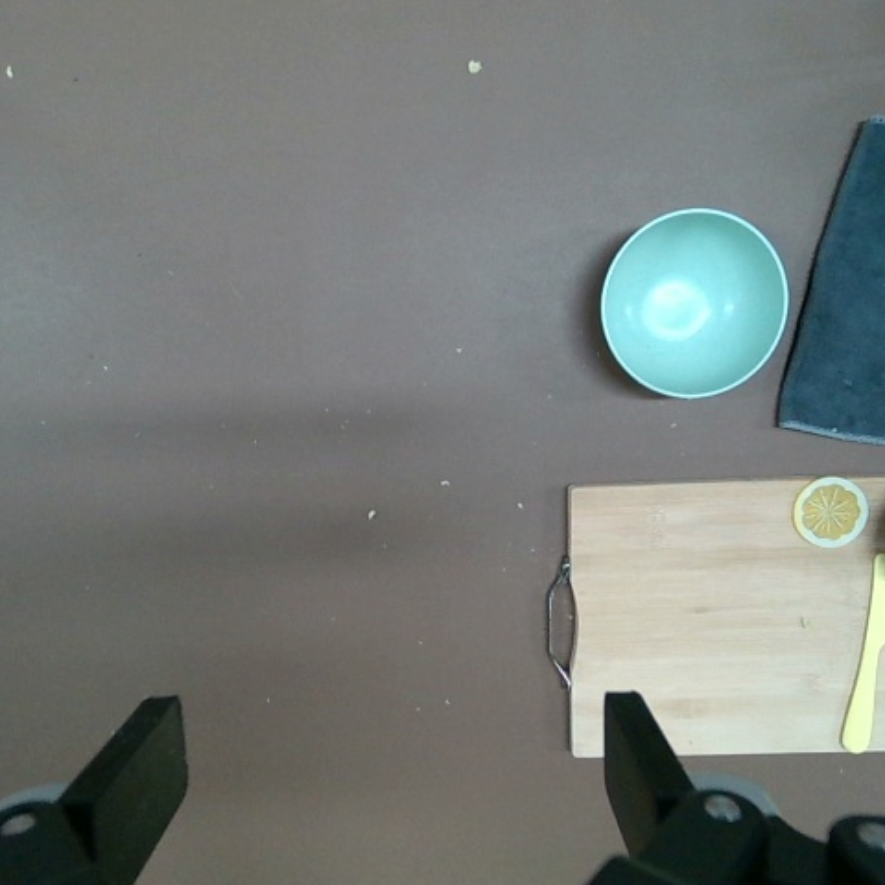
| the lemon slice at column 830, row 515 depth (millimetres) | 566 |
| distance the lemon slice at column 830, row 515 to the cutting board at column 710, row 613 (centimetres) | 12.3 |
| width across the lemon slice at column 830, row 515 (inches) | 2.3 |
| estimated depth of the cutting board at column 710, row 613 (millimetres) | 584 |
